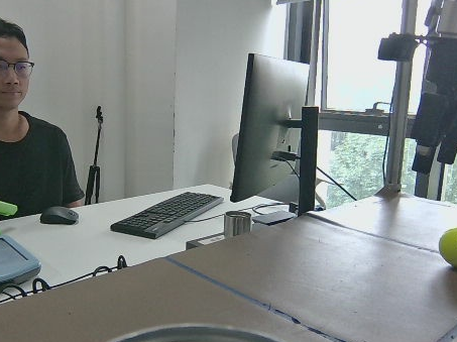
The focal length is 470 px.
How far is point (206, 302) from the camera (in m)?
0.627
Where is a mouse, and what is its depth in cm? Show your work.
Pixel: (64, 215)
Edges: (42, 214), (78, 216)
Span in pixels = sqrt((78 - 42)^2 + (216 - 214)^2) = 36 px
True span: about 9.9 cm
Depth = focal length * true span / span in pixels = 470 * 9.9 / 36 = 129.2 cm
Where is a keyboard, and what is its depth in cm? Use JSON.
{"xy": [159, 219], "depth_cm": 129.1}
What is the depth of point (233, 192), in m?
1.015
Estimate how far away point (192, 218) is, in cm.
135.0
